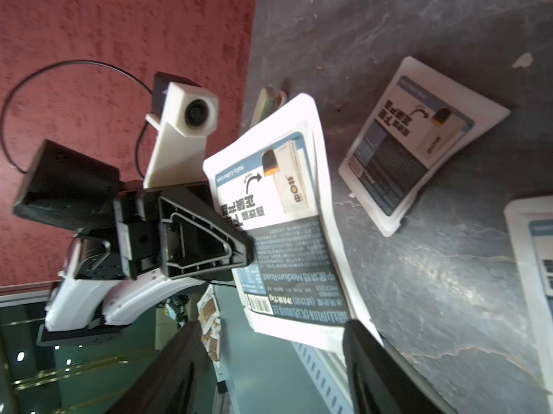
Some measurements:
Prompt: How big a vertical shift, in the tool frame, aims the gripper at the white grey-blue-labelled coffee pouch at column 285, row 233?
Response: up by 1.7 cm

Prompt: What's the camera depth reading for the white grey-blue-labelled coffee pouch at column 285, row 233?
a. 12.7 cm
b. 24.4 cm
Response: a. 12.7 cm

